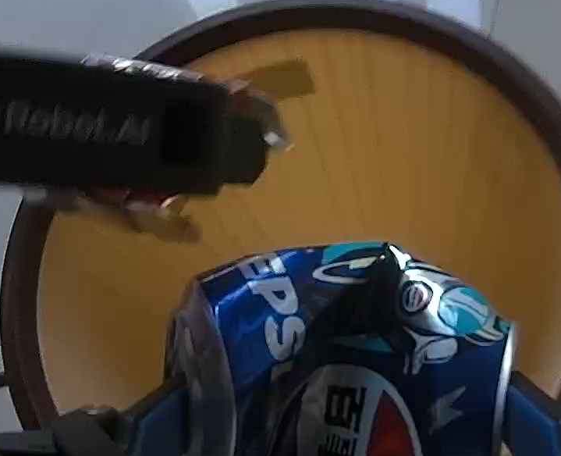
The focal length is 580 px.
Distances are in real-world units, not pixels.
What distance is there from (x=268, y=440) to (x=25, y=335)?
0.498ft

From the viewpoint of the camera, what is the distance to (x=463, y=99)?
24.6 cm

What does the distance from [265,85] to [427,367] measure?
0.207m

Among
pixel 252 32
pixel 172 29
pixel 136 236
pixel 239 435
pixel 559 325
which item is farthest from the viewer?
pixel 172 29

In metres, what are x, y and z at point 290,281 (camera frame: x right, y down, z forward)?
(0.002, 0.012, 0.131)

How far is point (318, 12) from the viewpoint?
252mm

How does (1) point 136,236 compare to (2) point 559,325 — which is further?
(1) point 136,236

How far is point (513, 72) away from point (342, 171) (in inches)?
5.88

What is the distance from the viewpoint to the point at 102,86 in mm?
72

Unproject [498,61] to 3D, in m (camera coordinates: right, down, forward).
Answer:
(0.087, -0.069, 0.218)

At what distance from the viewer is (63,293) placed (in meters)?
0.259

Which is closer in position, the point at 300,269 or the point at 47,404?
the point at 300,269

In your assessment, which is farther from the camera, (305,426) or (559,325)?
(559,325)

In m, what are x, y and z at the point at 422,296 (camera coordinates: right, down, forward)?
(0.032, 0.016, 0.129)

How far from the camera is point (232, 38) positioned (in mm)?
267

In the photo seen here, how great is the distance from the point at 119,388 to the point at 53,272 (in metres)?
0.069

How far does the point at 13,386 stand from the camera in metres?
0.210

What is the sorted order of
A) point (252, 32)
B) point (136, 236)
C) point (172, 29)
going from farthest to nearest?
point (172, 29), point (136, 236), point (252, 32)

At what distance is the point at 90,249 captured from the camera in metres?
0.279

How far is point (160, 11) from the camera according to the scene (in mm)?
668

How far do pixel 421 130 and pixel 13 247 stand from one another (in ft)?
0.675

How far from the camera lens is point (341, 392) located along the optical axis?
4.73 inches

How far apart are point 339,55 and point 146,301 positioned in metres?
0.167
